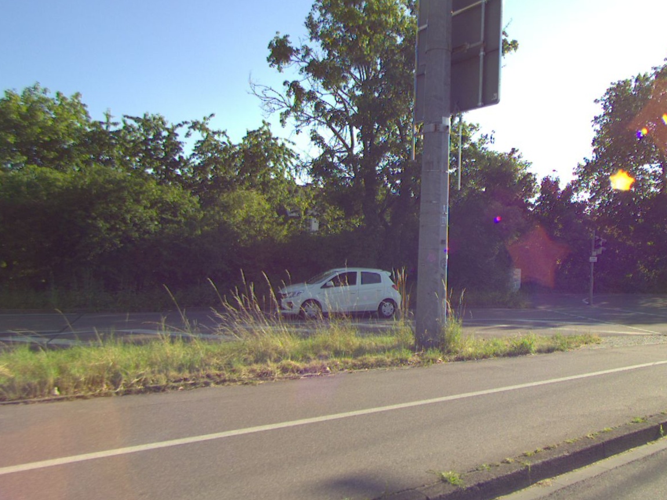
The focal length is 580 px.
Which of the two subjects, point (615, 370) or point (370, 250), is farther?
point (370, 250)

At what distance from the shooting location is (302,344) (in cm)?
865

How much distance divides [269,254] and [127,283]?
4989 millimetres

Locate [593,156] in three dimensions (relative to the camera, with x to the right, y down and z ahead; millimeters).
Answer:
(17672, -6148, 37919)

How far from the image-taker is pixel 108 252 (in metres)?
19.4

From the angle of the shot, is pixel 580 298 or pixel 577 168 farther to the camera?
pixel 577 168

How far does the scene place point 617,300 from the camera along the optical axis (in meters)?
26.3

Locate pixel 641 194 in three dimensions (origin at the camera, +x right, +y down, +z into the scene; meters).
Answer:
(19.87, -3.49, 35.67)

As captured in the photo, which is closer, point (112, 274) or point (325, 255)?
point (112, 274)

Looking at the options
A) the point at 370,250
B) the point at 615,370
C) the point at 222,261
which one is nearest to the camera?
the point at 615,370

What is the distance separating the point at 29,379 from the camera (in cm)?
595

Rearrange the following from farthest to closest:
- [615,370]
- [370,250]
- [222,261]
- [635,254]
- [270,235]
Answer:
1. [635,254]
2. [270,235]
3. [370,250]
4. [222,261]
5. [615,370]

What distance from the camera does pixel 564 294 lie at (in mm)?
29680

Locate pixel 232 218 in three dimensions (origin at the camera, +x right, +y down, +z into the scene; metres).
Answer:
(-3.87, -1.14, 22.82)

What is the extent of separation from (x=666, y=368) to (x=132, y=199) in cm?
1760

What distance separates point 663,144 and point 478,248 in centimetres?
1572

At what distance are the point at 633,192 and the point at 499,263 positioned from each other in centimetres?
1222

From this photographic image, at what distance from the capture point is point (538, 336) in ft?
39.0

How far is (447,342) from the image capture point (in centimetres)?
898

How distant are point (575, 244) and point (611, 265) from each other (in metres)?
3.79

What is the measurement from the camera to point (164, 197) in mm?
21406

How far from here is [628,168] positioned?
112 feet

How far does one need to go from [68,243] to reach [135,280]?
14.6 feet
